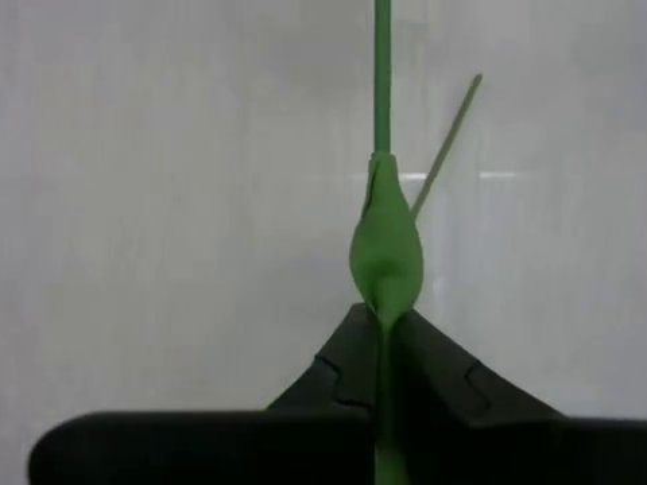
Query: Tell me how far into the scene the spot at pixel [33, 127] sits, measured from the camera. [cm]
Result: roughly 27.6 cm
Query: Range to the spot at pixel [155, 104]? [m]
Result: roughly 0.275 m
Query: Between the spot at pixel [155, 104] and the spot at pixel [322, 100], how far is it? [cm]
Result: roughly 10.4 cm
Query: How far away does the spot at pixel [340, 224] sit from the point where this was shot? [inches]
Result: roughly 10.7 in
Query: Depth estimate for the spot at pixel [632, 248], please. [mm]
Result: roughly 267 mm
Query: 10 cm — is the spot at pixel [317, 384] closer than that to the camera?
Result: yes
